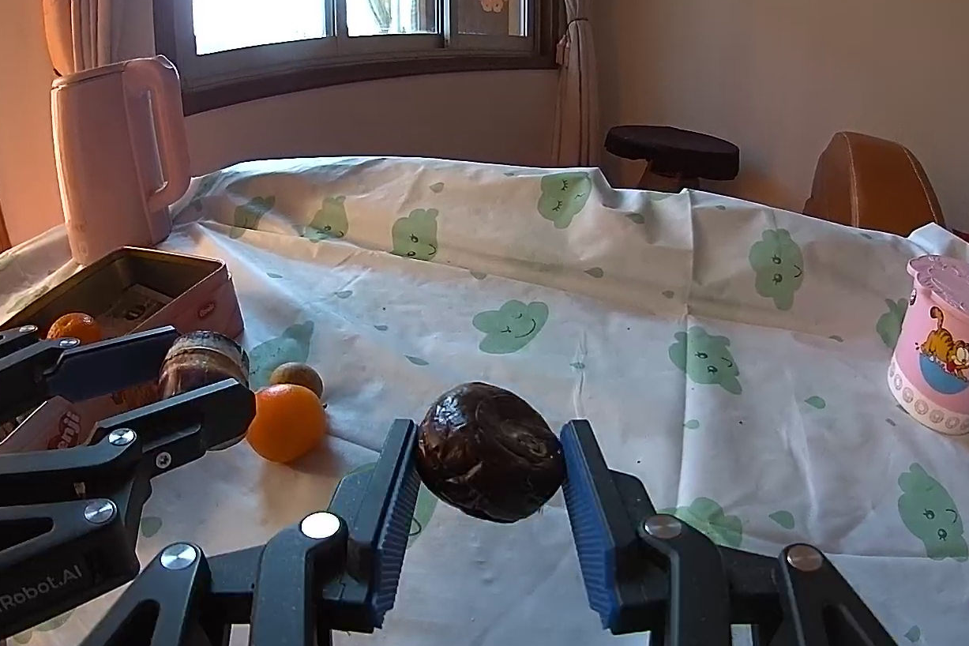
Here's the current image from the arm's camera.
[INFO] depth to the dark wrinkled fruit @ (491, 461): 99 mm
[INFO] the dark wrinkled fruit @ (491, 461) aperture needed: 35 mm
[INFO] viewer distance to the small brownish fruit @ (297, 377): 228 mm
